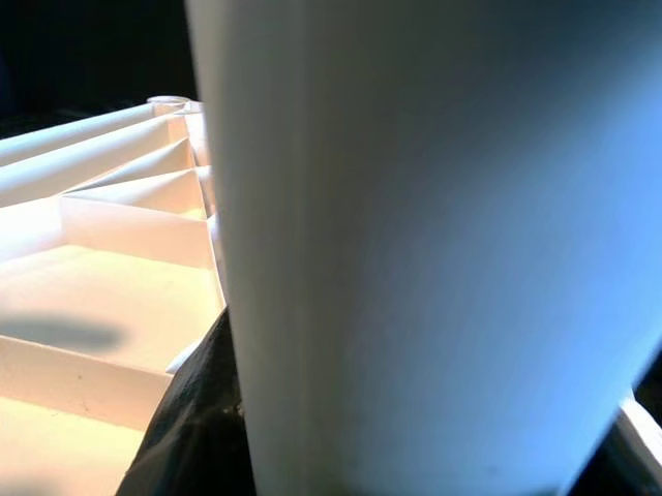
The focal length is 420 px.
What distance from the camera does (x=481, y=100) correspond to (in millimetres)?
46

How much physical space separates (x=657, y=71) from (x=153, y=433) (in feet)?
0.258

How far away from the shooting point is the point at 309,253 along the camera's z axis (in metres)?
0.053

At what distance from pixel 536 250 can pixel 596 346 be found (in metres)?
0.017

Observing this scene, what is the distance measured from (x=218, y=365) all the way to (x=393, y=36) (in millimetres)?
54

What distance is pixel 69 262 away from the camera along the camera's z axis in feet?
0.728

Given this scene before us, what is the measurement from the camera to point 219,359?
6.9cm

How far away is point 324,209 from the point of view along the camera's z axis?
0.167 ft

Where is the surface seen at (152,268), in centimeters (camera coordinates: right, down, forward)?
(-9.4, 1.3, 22.0)

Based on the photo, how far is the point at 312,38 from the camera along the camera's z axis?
4.4 cm

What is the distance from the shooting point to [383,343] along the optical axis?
0.057m

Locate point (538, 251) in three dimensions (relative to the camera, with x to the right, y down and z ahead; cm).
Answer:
(2.5, 0.1, 5.1)

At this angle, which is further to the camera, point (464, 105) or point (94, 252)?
point (94, 252)

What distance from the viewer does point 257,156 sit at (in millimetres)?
51

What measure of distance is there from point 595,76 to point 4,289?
0.238 meters

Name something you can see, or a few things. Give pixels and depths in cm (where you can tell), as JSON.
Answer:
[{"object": "leg", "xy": [414, 258], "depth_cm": 5.2}, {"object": "ribs", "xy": [104, 206]}]

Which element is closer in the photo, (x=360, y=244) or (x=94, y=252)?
(x=360, y=244)
